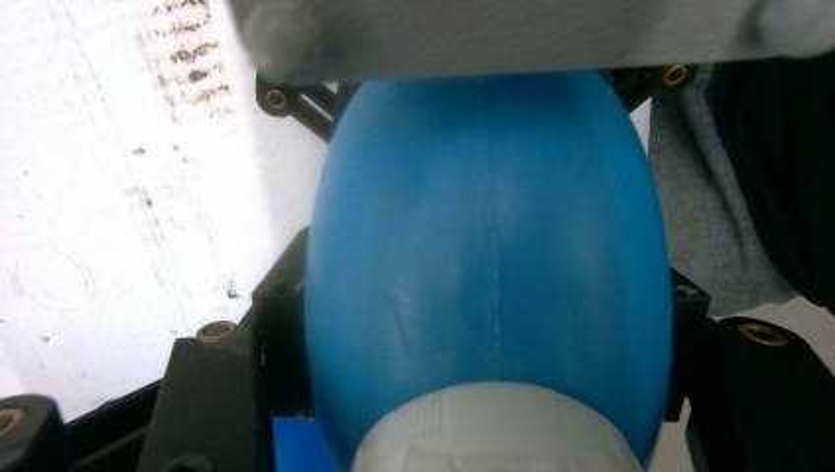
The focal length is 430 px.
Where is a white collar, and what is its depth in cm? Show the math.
Position in the image: (493, 435)
Edge pixels: (375, 426), (613, 426)
Size in the image = 613 − 375 = 238 px
Real size ≈ 3.3 cm
Depth = focal length × real size / size in the image = 430 × 3.3 / 238 = 6.0 cm
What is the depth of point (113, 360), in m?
0.312
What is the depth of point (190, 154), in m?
0.250
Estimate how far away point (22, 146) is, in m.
0.257
